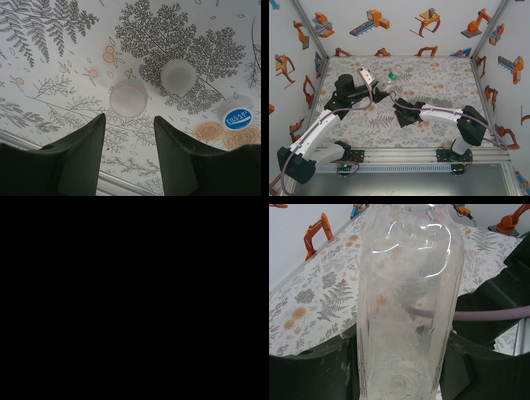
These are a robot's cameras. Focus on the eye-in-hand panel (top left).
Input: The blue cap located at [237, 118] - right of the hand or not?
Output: yes
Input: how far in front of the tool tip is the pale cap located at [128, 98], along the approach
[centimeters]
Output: ~2.6 centimeters
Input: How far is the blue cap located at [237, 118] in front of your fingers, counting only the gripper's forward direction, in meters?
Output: ~0.005 meters
